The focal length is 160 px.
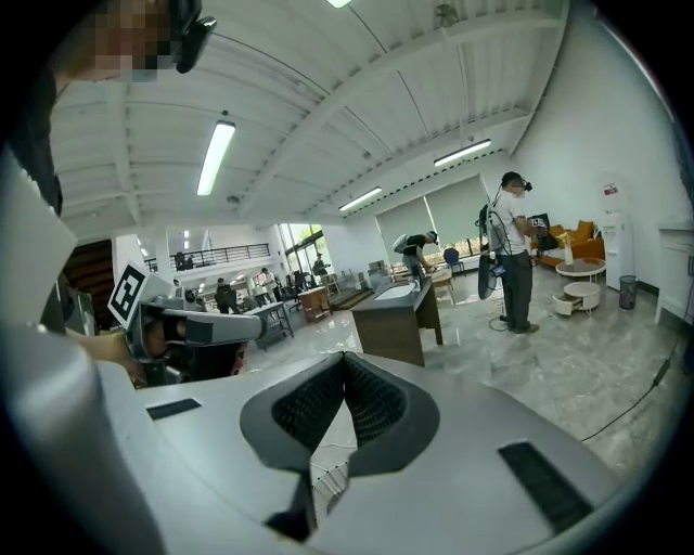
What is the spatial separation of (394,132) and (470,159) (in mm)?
2763

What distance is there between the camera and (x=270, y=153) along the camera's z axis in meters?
1.859

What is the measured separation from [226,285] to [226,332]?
415.2 centimetres

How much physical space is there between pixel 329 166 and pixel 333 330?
9.982 ft

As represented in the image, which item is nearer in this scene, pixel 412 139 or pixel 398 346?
pixel 398 346

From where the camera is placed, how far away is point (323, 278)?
17.014 ft

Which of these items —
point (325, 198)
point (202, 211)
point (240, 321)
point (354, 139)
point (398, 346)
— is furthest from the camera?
point (325, 198)

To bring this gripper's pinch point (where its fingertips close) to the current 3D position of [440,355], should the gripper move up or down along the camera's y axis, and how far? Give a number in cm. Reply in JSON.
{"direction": "down", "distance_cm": 72.3}

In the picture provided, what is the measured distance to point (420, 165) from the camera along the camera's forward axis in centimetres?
320.3

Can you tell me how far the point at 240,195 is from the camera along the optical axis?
2.546 meters

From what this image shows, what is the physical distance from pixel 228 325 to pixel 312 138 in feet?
8.601

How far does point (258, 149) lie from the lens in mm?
1697

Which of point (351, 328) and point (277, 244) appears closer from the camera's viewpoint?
point (351, 328)

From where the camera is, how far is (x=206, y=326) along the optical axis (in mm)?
121

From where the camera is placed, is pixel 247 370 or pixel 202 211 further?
pixel 202 211

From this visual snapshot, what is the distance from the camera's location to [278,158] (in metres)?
1.831

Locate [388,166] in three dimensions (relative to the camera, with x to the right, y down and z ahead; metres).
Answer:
(0.828, -2.167, 2.863)

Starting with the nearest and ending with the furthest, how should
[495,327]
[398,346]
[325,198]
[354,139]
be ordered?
[398,346] < [495,327] < [354,139] < [325,198]

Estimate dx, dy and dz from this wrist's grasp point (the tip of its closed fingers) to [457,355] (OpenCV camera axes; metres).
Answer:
(1.040, 0.696, 1.180)

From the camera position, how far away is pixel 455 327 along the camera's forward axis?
174.3 centimetres

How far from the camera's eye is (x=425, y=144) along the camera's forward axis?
235.6cm

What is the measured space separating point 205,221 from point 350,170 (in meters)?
2.997

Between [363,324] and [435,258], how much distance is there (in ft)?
13.636

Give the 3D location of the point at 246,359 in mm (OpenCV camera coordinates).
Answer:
(-1806, 1515, 2504)

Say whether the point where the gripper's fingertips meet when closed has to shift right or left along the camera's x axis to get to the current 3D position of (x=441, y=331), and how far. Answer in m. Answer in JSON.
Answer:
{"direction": "right", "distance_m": 1.173}

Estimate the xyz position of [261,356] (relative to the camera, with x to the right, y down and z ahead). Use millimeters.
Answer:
(-1506, 1431, 2550)

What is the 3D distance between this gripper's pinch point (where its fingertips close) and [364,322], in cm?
108.2
